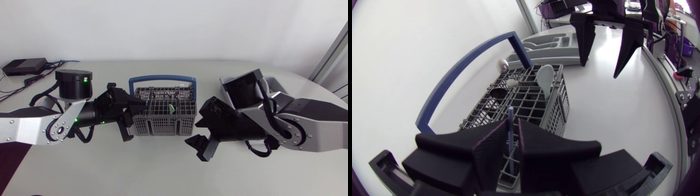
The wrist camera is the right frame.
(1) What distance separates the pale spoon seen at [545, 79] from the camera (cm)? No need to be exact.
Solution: It's 15 centimeters away.
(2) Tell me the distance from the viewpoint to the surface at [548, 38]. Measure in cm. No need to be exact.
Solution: Somewhere near 63 centimeters.
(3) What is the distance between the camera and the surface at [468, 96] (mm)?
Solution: Roughly 555 millimeters.
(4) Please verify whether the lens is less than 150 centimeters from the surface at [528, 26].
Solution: Yep.
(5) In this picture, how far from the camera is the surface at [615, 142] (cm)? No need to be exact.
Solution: I'd say 17 centimeters.
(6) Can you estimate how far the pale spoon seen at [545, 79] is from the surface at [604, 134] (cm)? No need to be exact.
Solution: 18 centimeters
